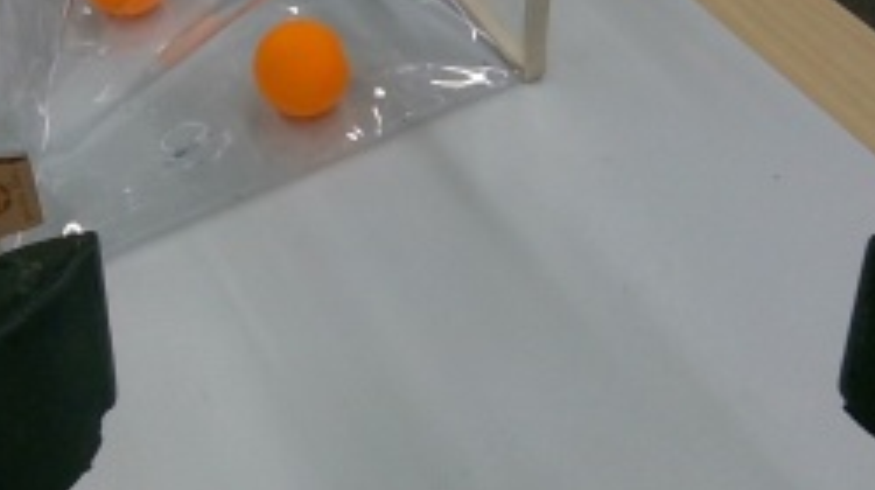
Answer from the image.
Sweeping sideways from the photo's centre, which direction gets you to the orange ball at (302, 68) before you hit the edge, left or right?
Left
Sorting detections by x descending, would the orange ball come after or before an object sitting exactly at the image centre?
After
